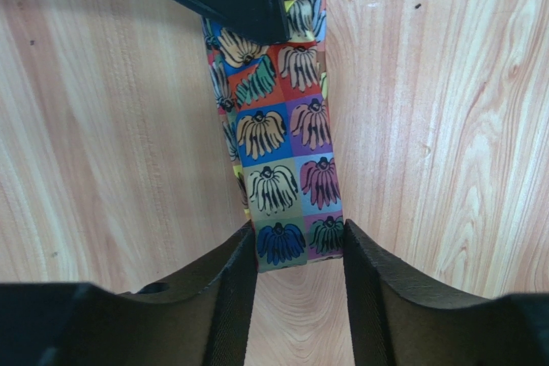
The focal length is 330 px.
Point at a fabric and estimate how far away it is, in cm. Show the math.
Location: (268, 77)
Edge pixels: (268, 44), (303, 264)
Size in pixels = √((303 - 268)² + (264 - 44)²) = 223 px
Real size ≈ 8.3 cm
Distance from the camera = focal length · real size / size in pixels = 330 · 8.3 / 223 = 12.3 cm
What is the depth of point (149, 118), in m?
0.14
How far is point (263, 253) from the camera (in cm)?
13.1
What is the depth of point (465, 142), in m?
0.15
